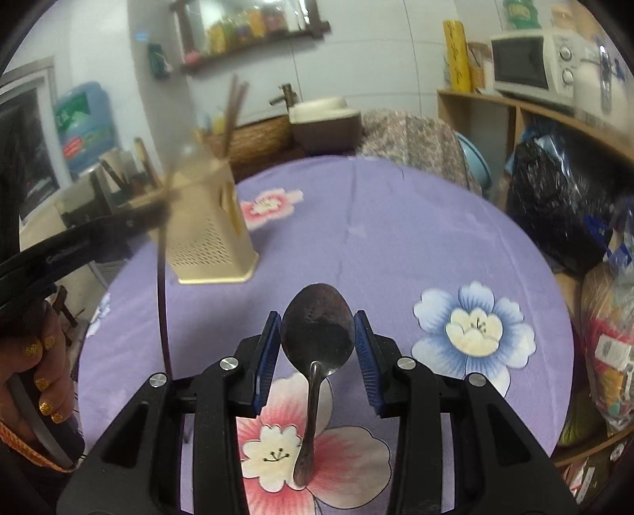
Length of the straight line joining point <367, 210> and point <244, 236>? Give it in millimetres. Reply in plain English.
From point <367, 210> to point <244, 236> it is 207 mm.
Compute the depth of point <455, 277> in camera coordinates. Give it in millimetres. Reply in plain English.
The estimated depth of point <455, 277> from the camera is 255 mm.
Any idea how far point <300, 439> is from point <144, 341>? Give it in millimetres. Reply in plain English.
Point <144, 341> lies at a distance from point <300, 439> of about 243 mm.
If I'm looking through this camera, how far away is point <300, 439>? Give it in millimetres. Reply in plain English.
The z-distance from the camera to point <300, 439> is 155 mm.
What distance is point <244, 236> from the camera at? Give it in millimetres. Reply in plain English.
The z-distance from the camera to point <244, 236> is 316 mm.
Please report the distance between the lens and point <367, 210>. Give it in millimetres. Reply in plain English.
The range from the camera to point <367, 210> is 401 mm.
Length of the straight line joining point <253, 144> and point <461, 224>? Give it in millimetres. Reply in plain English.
The segment joining point <253, 144> and point <461, 224> has a length of 723 mm.
